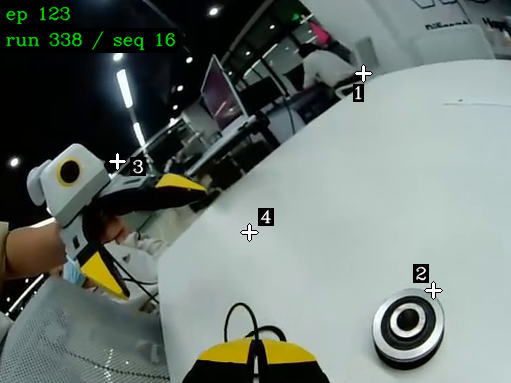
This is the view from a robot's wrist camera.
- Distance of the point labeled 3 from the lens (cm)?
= 414.6
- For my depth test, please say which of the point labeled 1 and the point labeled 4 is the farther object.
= point labeled 1
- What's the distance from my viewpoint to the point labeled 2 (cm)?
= 9.2
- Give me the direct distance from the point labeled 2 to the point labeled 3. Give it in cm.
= 519.1
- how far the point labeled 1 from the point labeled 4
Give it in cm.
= 177.0
